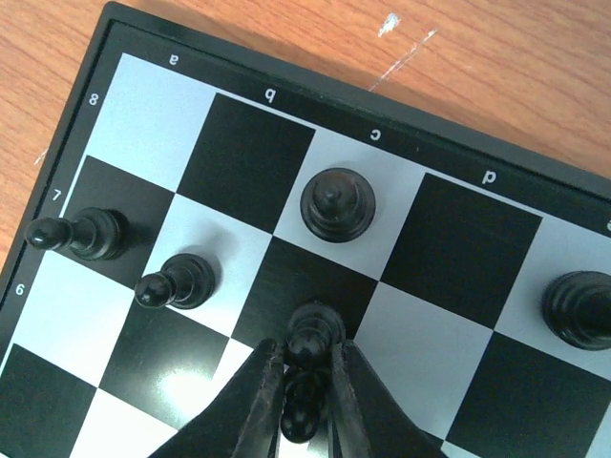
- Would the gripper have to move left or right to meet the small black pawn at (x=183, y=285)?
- left
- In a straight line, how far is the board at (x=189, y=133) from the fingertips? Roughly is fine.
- around 7 centimetres
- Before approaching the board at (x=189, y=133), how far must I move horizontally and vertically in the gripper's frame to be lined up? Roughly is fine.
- left by 4 centimetres, up by 5 centimetres
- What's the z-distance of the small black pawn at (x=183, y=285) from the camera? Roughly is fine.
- around 10 centimetres
